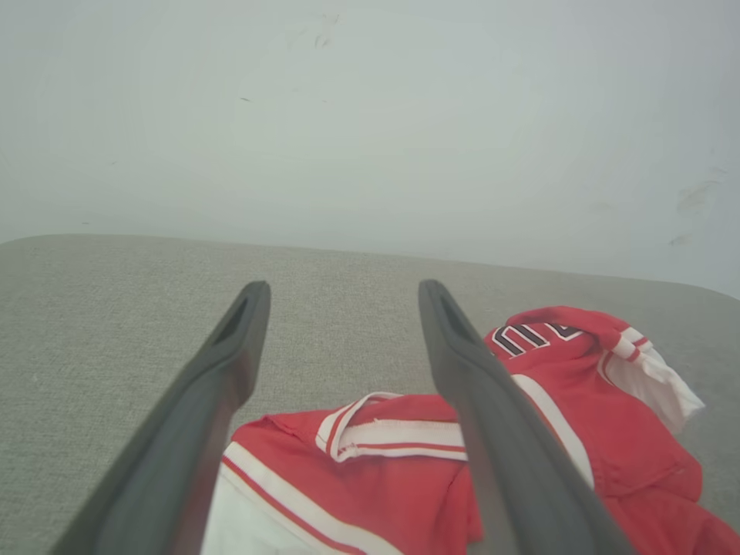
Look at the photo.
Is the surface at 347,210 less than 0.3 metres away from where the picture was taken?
no
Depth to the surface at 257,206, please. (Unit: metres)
0.639 metres from the camera.
